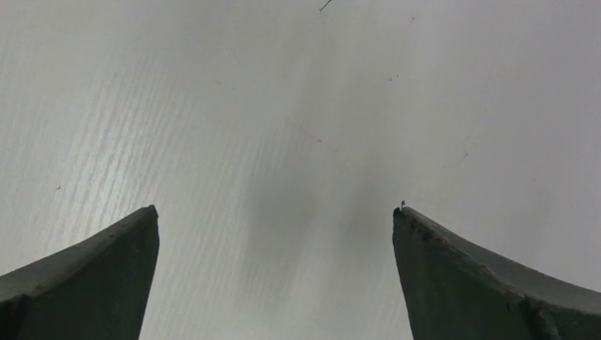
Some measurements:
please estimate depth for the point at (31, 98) Approximately 21 cm
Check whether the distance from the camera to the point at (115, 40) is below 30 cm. Yes
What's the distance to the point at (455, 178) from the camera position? Approximately 23 cm
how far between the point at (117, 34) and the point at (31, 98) Approximately 6 cm
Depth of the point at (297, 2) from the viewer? Approximately 22 cm
